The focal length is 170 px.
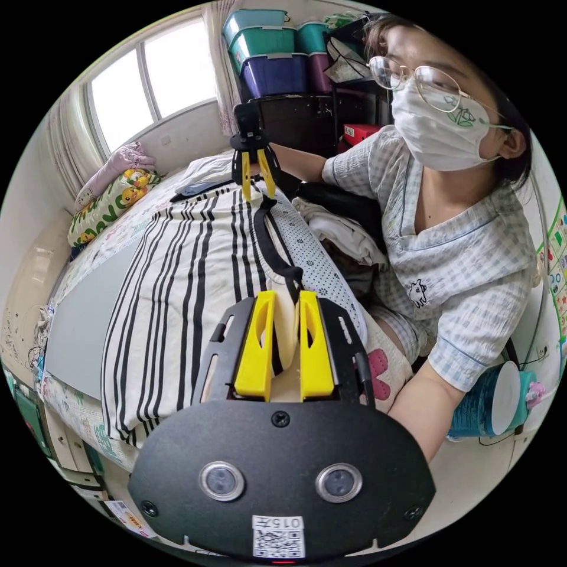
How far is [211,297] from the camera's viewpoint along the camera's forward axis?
0.327m

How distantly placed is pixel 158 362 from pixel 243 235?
366 millimetres

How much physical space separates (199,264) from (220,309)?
0.512 ft

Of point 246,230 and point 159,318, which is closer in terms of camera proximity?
point 159,318

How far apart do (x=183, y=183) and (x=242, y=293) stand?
2.824 ft

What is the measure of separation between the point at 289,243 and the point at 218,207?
1.188ft

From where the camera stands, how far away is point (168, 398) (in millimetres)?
210

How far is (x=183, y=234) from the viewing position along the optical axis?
0.484 meters

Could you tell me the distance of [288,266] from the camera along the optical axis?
1.059ft

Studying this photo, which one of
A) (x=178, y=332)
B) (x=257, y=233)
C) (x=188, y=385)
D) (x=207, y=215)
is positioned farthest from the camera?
(x=207, y=215)

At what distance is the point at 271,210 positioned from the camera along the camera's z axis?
458 mm

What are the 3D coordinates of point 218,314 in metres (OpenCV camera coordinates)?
(-0.130, 0.048, 0.302)

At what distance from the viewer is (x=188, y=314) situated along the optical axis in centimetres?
31.0

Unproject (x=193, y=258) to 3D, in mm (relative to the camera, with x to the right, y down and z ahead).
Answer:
(-249, -84, 404)

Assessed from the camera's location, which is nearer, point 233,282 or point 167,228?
point 233,282

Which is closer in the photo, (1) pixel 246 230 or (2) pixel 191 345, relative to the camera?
(2) pixel 191 345

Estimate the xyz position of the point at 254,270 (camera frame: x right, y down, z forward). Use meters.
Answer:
(-0.067, -0.040, 0.348)

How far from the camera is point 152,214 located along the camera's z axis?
0.772m

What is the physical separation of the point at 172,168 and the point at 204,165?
5.915ft

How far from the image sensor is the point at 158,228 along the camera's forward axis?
1.802 feet

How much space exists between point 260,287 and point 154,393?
0.985ft

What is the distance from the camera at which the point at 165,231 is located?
20.46 inches

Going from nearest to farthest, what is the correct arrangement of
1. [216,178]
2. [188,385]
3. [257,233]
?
1. [188,385]
2. [257,233]
3. [216,178]
